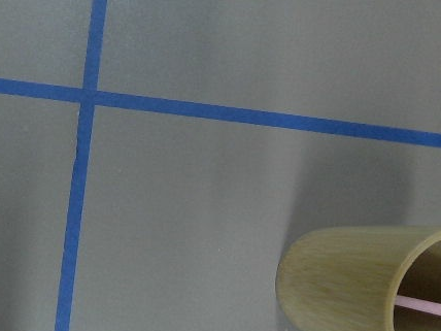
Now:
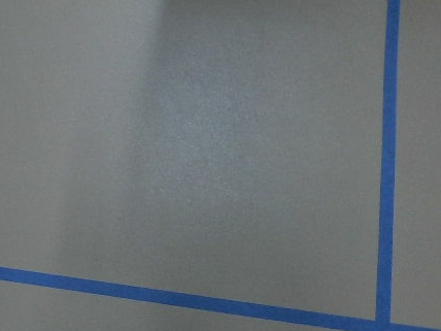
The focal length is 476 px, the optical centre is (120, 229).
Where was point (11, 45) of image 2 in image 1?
out of view
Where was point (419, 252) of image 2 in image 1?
[131, 17]
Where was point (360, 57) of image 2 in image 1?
out of view
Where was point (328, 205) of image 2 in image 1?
out of view
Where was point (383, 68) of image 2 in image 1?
out of view
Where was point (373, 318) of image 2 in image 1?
[80, 86]
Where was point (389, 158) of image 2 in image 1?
out of view
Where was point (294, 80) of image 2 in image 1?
out of view
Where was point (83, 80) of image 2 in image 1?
out of view
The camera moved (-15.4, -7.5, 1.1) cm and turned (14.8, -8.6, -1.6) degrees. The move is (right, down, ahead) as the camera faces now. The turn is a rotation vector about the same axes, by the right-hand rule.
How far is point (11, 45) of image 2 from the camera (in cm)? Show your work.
In image 1: out of view, so can't triangulate
Depth ≈ 42.0 cm
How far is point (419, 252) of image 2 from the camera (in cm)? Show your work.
In image 1: (131, 17)
Lens distortion: small
With the camera's turn undone = (131, 17) rotated by (-14.8, 8.6, 1.6) degrees = (204, 151)
Disparity in x = 204 − 419 = -215 px
Pixels from centre = 204 − 120 = 84 px
Depth = (focal length × move right − pixels from centre × move ahead) ÷ disparity = (476 × (-15.4) − 84 × 1.1) ÷ (-215) = (-7330.4 − 92.4) ÷ (-215) = -7422.8 ÷ (-215) = 34.5 cm
